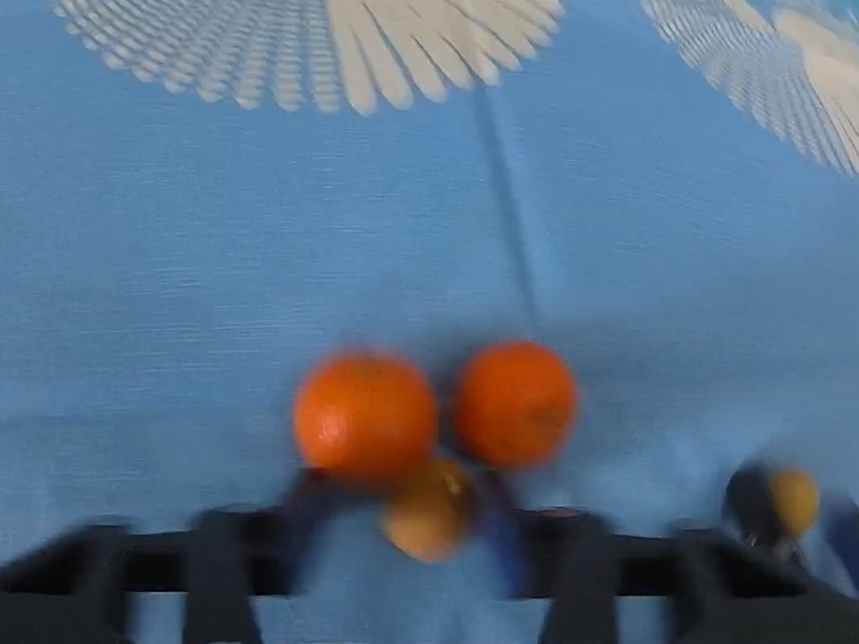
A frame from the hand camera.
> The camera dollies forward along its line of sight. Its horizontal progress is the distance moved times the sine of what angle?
Roughly 25 deg
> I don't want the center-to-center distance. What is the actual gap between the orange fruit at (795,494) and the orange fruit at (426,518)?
Roughly 10 centimeters
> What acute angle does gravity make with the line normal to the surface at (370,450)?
Roughly 30 deg
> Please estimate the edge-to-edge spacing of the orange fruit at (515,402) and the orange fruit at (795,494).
Roughly 8 centimeters
